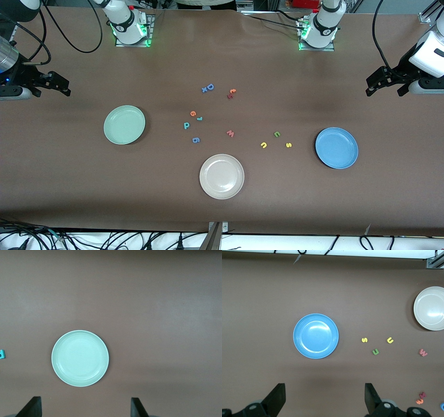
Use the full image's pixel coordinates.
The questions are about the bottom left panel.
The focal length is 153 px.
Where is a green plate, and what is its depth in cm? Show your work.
Location: (80, 358)
Edge pixels: (51, 358), (108, 358)
Apparent size = 108 - 51 = 57 px
Physical size ~ 19.9 cm
Distance = focal length * physical size / apparent size = 153 * 19.9 / 57 = 53.4 cm
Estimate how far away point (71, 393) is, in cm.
56.6
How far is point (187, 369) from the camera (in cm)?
55.1
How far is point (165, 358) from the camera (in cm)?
54.8
